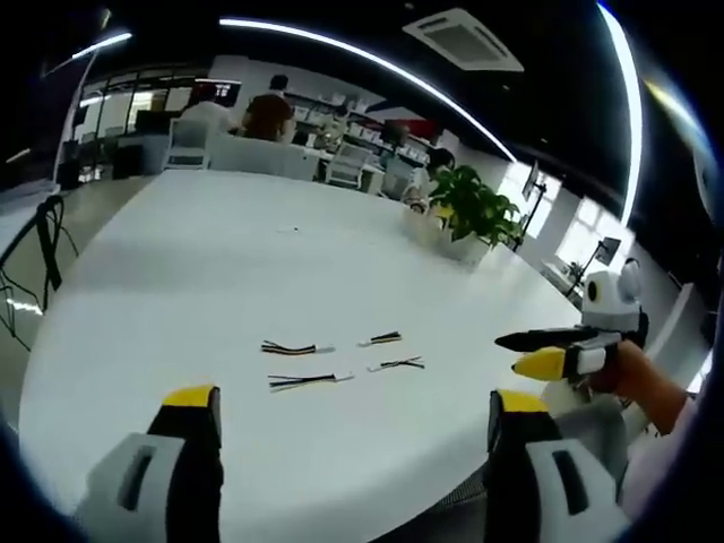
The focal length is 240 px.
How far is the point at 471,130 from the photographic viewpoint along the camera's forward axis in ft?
15.234

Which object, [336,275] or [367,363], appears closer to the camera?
[367,363]

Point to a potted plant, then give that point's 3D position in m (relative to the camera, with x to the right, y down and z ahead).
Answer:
(475, 216), at (0.383, -0.208, 0.708)

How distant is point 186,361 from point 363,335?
244 millimetres

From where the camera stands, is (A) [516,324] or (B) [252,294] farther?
(A) [516,324]

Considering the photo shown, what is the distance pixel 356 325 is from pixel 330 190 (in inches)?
33.15

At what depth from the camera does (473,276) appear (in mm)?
742

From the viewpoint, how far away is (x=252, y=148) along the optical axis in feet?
3.024

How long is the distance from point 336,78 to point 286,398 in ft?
18.228

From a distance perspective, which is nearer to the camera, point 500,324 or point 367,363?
point 367,363

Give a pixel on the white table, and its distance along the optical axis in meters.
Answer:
(204, 259), 0.350 meters

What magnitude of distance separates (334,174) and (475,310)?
3.203 metres

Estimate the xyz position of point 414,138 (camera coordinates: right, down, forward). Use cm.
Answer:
(130.5, -336.8, 490.2)

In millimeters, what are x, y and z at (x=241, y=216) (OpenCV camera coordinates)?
(-294, -156, 528)

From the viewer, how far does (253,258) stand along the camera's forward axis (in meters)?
0.407

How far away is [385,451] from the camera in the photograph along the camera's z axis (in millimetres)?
201

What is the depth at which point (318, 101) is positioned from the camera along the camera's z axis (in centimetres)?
390.2

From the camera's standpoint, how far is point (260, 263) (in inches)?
15.85

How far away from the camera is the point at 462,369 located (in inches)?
13.65
